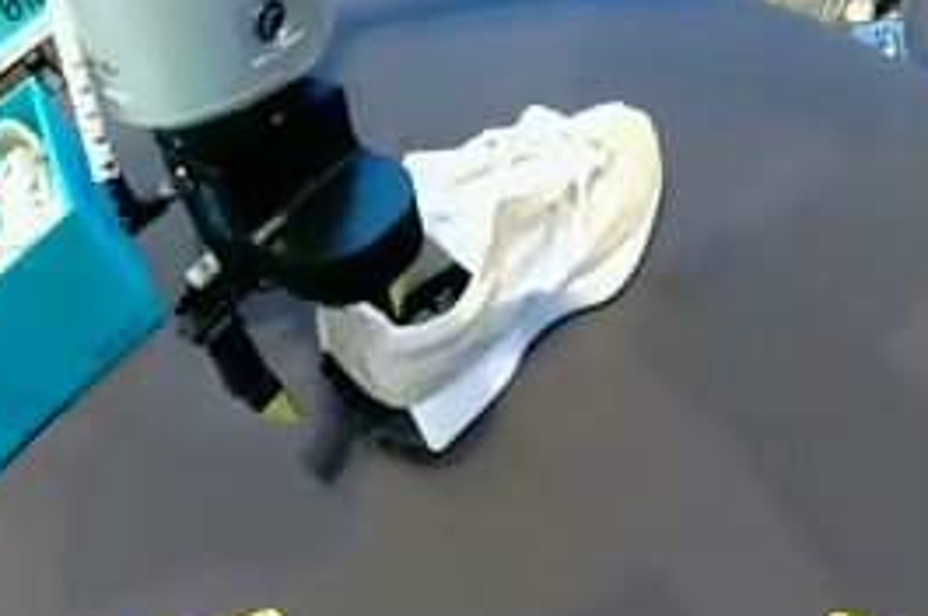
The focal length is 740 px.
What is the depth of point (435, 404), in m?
0.43
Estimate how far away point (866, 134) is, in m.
0.55
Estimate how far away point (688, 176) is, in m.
0.55
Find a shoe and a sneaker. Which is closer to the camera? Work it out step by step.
Shoe: pixel (26, 197), depth ≈ 55.3 cm
Sneaker: pixel (548, 204), depth ≈ 42.2 cm
Depths: 42.2 < 55.3
Answer: sneaker
